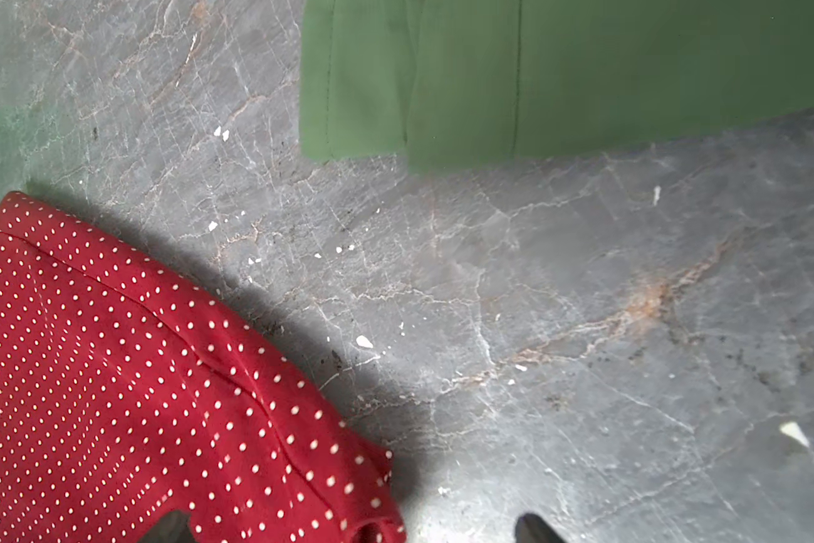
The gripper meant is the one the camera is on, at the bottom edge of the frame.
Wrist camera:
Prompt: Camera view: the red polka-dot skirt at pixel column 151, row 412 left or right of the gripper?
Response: left

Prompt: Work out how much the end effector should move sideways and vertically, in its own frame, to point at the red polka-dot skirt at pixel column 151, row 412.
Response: 13.7 centimeters left, 10.1 centimeters down

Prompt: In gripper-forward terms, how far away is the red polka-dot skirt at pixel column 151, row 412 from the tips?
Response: 15.1 centimeters

